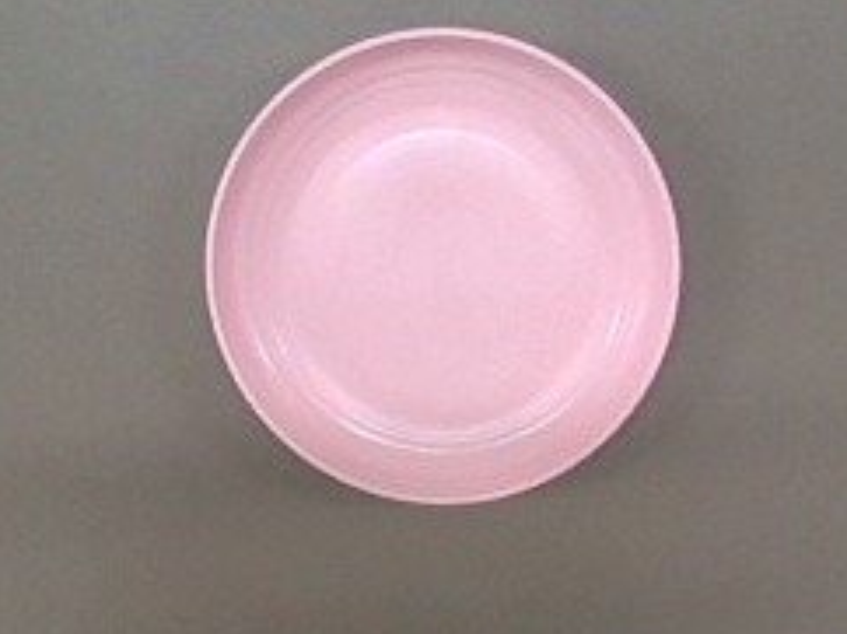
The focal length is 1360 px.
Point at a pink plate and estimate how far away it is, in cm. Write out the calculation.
Position in the image: (442, 253)
Edges: (442, 29), (442, 502)
Apparent size = 502 - 29 = 473 px
True size ≈ 19.7 cm
Depth = focal length * true size / apparent size = 1360 * 19.7 / 473 = 56.6 cm
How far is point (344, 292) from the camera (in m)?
0.590
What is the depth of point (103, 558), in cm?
62.8
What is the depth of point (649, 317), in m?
0.580
